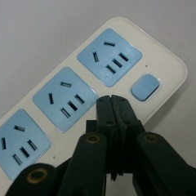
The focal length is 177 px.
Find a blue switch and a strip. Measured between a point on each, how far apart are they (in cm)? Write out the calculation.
Blue switch: at (144, 86), depth ≈ 11.6 cm
Strip: at (64, 98), depth ≈ 12.0 cm
Offset in the image plane ≈ 5.4 cm
Depth offset = 12.0 − 11.6 = 0.4 cm
Straight-line distance = √(offset in the image plane² + depth offset²) = √(5.4² + 0.4²) = 5.4 cm
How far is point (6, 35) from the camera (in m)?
0.176
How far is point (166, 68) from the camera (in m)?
0.120
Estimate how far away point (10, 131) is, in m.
0.117
